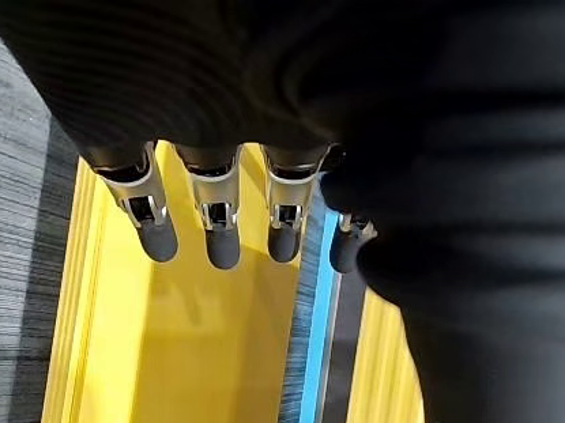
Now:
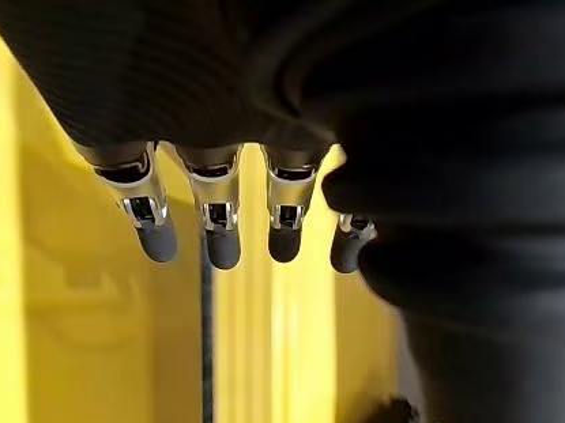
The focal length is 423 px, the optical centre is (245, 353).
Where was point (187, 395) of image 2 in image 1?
out of view
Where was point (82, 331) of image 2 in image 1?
[181, 381]
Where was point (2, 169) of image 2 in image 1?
hidden
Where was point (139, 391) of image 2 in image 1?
out of view
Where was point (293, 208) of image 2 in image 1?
on the gripper
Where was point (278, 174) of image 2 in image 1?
on the gripper
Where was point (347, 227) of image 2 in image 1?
on the gripper
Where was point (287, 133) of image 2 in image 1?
on the gripper
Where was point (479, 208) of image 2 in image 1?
on the gripper
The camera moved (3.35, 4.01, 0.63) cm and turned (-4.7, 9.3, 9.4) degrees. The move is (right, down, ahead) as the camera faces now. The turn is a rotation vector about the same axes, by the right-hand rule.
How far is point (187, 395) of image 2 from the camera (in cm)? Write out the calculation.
Same point in image 1: out of view, so can't triangulate
Depth by eye ≈ 75.4 cm
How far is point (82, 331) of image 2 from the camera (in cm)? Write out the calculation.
Same point in image 1: (181, 381)
Lens distortion: small
Without the rotation = (181, 381) rotated by (4.7, -9.3, -9.4) degrees = (112, 363)
Parallax in y = 363 − 331 = 32 px
Pixels from centre = 363 − 353 = 10 px
Depth = (focal length × move down − pixels from centre × move ahead) / parallax = (423 × 4.01 − 10 × 0.63) / 32 = (1696.23 − 6.3) / 32 = 1689.93 / 32 = 52.8 cm
